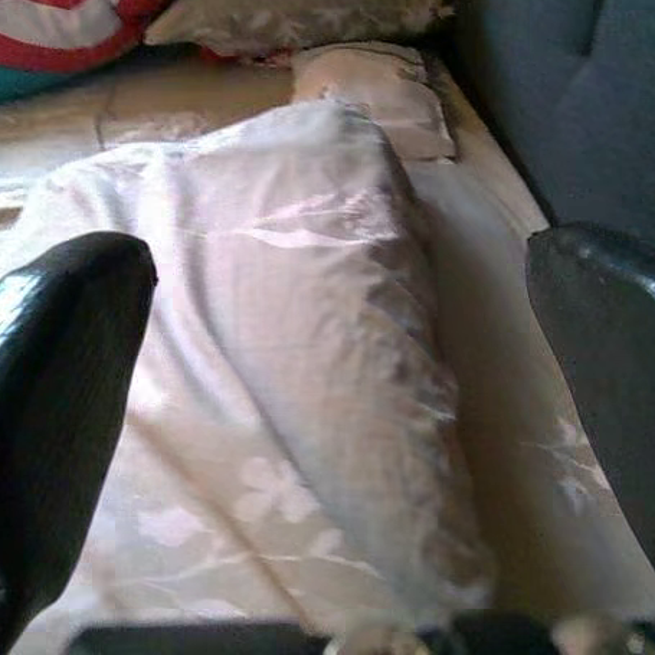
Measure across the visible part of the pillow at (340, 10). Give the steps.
Physical size ≈ 38.7 cm
Opposite edges: (167, 10), (441, 10)
Size in the image = 441 − 167 = 274 px
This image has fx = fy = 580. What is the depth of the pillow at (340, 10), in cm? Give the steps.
Depth = focal length × physical size ÷ size in the image = 580 × 38.7 ÷ 274 = 81.9 cm
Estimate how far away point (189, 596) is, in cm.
25.8
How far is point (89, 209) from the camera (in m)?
0.510
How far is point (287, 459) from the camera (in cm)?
28.3
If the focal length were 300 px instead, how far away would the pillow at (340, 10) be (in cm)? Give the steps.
Depth = focal length × physical size ÷ size in the image = 300 × 38.7 ÷ 274 = 42.4 cm
